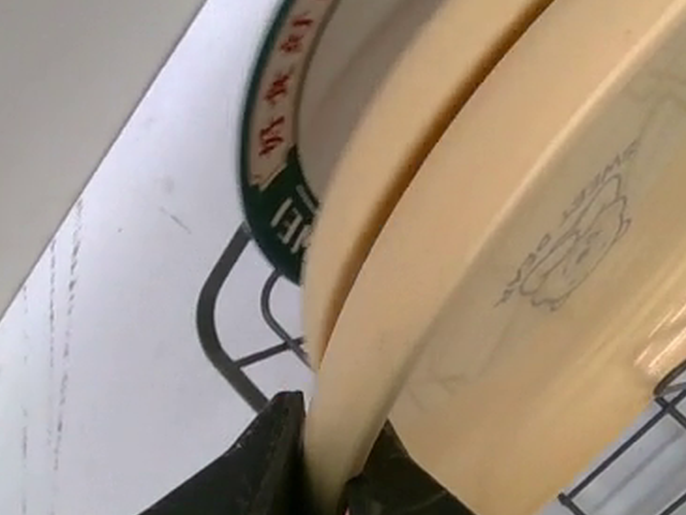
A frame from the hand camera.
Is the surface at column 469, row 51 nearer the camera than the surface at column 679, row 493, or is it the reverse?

The surface at column 469, row 51

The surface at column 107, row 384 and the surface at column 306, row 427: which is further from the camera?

The surface at column 107, row 384

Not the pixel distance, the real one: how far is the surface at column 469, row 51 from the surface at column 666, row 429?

About 261 millimetres

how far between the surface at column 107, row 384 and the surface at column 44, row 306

About 71 millimetres

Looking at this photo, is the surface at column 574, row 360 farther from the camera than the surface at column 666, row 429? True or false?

False

